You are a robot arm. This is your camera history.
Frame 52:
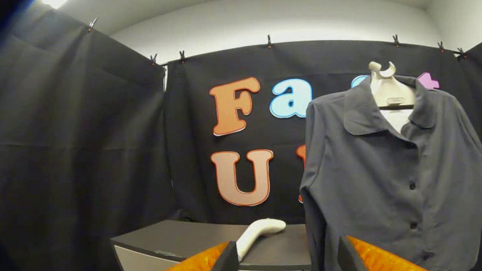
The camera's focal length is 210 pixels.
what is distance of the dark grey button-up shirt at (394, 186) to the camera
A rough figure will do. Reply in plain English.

The camera sees the dark grey button-up shirt at (394, 186) at a depth of 356 millimeters.

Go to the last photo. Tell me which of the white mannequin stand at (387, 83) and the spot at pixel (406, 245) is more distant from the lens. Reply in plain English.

Between the white mannequin stand at (387, 83) and the spot at pixel (406, 245), the object deeper in the scene is the white mannequin stand at (387, 83).

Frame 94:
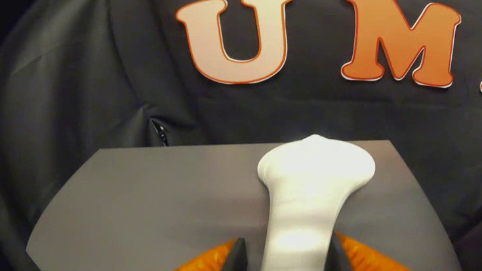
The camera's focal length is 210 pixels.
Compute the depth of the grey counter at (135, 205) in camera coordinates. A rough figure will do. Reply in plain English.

The estimated depth of the grey counter at (135, 205) from the camera is 210 millimeters.

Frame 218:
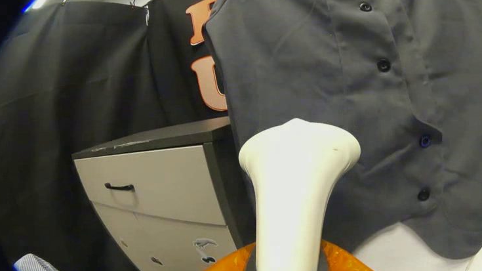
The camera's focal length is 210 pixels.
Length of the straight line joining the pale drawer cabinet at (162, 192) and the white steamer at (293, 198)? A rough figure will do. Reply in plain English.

Between the pale drawer cabinet at (162, 192) and the white steamer at (293, 198), the distance is 326 millimeters.

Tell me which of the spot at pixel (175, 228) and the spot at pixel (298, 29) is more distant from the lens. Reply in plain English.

In terms of distance to the camera, between the spot at pixel (175, 228) and the spot at pixel (298, 29) the larger belongs to the spot at pixel (175, 228).

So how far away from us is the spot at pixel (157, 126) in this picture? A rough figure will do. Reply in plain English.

The spot at pixel (157, 126) has a depth from the camera of 1178 millimeters.

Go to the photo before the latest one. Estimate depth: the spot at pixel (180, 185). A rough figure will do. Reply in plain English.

Along the camera's viewing axis, the spot at pixel (180, 185) is 230 millimeters out.

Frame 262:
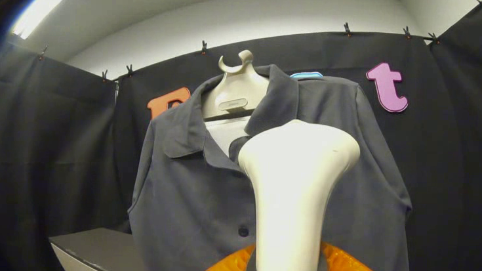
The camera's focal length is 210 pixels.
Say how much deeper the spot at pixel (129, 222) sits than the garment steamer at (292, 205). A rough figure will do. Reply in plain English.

The range offset of the spot at pixel (129, 222) beyond the garment steamer at (292, 205) is 1036 millimeters.

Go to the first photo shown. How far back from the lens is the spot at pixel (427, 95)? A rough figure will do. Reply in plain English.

The distance between the lens and the spot at pixel (427, 95) is 387 millimeters.

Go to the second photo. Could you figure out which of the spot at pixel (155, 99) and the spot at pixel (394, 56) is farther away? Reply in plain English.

Between the spot at pixel (394, 56) and the spot at pixel (155, 99), the one that lies farther from the camera is the spot at pixel (155, 99).

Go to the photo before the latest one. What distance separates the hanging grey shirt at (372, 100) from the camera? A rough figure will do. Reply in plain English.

The hanging grey shirt at (372, 100) lies at roughly 219 millimeters from the camera.

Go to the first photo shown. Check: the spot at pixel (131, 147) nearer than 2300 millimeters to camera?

yes

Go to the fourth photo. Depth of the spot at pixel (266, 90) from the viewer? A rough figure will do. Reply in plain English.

The depth of the spot at pixel (266, 90) is 379 millimeters.

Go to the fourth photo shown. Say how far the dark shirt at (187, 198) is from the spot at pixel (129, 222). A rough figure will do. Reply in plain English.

Going straight from the dark shirt at (187, 198) to the spot at pixel (129, 222) covers 1152 millimeters.

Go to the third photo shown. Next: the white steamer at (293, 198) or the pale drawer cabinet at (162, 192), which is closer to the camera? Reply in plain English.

From the camera's viewpoint, the closer of the white steamer at (293, 198) and the pale drawer cabinet at (162, 192) is the white steamer.

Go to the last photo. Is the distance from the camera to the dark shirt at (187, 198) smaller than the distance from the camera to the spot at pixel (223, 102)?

yes

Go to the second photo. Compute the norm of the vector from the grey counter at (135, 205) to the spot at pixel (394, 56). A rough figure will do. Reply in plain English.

The 3D distance between the grey counter at (135, 205) and the spot at pixel (394, 56) comes to 649 millimeters.

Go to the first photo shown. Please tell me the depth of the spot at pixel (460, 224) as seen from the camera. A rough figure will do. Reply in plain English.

Measured from the camera, the spot at pixel (460, 224) is 259 millimeters away.

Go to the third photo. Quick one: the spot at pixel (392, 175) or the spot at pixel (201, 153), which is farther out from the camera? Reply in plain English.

Measured from the camera, the farther of the spot at pixel (201, 153) and the spot at pixel (392, 175) is the spot at pixel (201, 153).

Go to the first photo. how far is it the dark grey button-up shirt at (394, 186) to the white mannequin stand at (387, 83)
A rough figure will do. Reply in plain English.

Measured in 3D, the distance from the dark grey button-up shirt at (394, 186) to the white mannequin stand at (387, 83) is 308 millimeters.

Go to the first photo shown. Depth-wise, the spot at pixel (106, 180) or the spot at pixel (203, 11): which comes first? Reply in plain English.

Of the spot at pixel (106, 180) and the spot at pixel (203, 11), the lower depth value goes to the spot at pixel (106, 180).

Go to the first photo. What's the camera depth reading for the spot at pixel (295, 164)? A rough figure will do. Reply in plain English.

Looking through the camera, the spot at pixel (295, 164) is about 1044 millimeters away.

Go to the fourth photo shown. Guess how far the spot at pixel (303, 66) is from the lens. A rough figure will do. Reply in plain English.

The estimated depth of the spot at pixel (303, 66) from the camera is 1016 millimeters.

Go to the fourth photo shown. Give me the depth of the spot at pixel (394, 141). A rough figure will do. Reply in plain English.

The distance between the lens and the spot at pixel (394, 141) is 804 millimeters.

